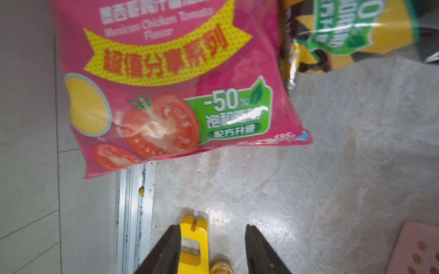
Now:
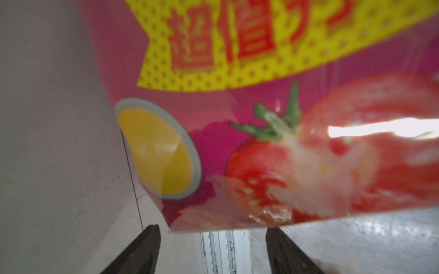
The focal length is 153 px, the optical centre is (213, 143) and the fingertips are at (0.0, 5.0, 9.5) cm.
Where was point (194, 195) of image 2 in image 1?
[105, 134]
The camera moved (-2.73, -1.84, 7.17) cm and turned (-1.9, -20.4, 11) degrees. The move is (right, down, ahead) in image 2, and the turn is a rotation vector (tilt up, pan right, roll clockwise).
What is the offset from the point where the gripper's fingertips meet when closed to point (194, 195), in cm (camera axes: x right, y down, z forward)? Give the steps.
In image 1: (105, 134)
Lens distortion: small
Without the rotation = (105, 134) rotated by (1.9, 20.4, -11) degrees = (172, 144)
Parallax in y = 144 - 195 = -51 px
Pixels from centre = 144 - 143 = 1 px
Depth = (focal length · move down - pixels from centre · move ahead) / parallax = (153 · (-1.84) - 1 · 7.17) / (-51) = (-281.52 - 7.17) / (-51) = -288.69 / (-51) = 5.7 cm
Right of the camera = (x - centre x) · depth / focal length = (194 - 213) · 5.7 / 153 = -0.7 cm
Down from the camera = (y - centre y) · depth / focal length = (195 - 143) · 5.7 / 153 = 1.9 cm
Offset = (right, down, depth) - fingertips = (-0.7, 1.9, 5.7) - (0.0, 5.0, 9.5) = (-0.7, -3.1, -3.8) cm
Is that point where the fingertips would close? no
